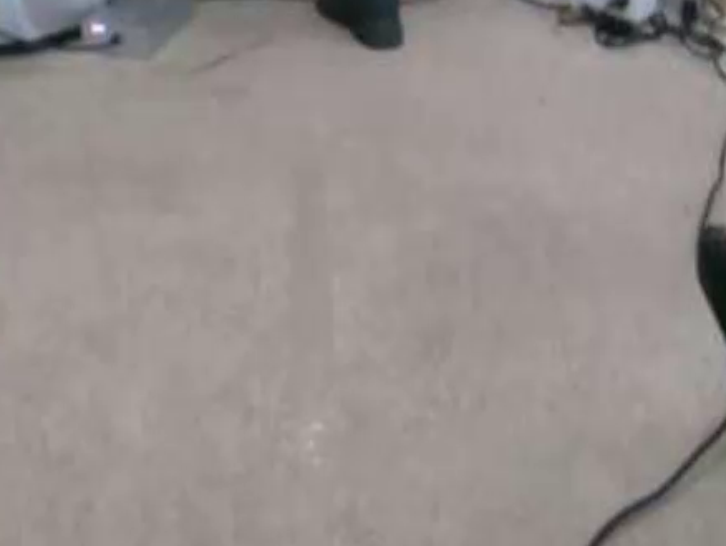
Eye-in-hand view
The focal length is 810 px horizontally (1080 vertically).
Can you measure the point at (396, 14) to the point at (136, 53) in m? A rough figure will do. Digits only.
0.5
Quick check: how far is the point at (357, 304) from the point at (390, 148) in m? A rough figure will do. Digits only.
0.3
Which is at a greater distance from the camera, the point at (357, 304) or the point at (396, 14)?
point at (396, 14)
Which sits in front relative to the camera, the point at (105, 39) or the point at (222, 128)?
point at (222, 128)
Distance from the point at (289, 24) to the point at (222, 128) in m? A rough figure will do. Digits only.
0.4
